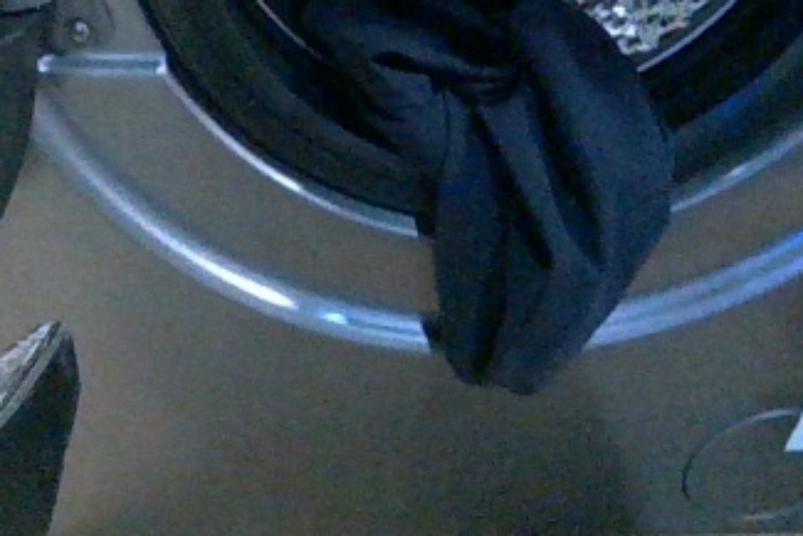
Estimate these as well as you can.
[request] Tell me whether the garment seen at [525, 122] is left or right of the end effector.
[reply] Right
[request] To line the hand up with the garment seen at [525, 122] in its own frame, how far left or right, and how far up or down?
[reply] 7.1 cm right, 16.6 cm down
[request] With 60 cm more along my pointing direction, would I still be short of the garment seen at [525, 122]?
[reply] No
